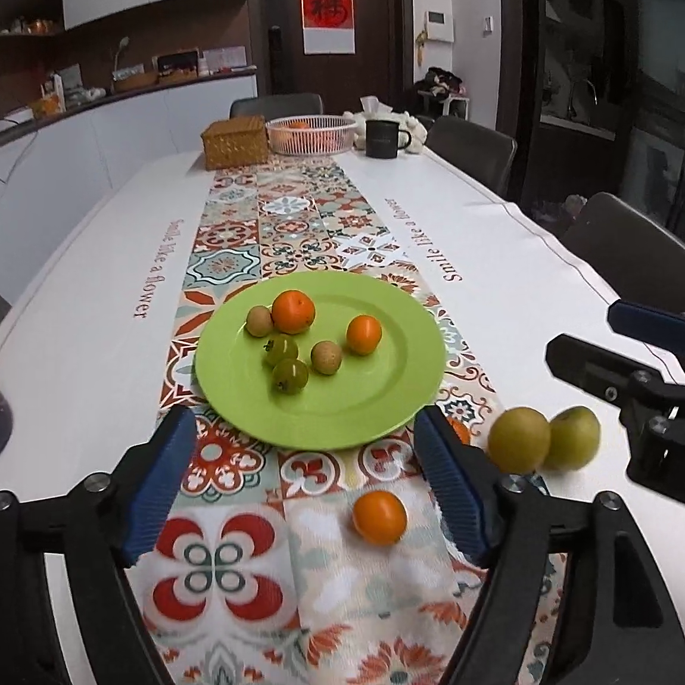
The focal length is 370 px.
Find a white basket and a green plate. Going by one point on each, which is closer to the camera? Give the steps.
White basket: pixel (327, 134), depth ≈ 85.5 cm
Green plate: pixel (354, 406), depth ≈ 27.9 cm
Depths: 27.9 < 85.5
Closer: green plate
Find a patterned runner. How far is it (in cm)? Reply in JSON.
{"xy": [261, 584], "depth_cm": 18.0}
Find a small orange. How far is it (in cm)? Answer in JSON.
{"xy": [380, 519], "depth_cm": 18.8}
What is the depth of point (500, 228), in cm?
54.0
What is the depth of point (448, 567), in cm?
17.8
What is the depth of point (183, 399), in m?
0.301
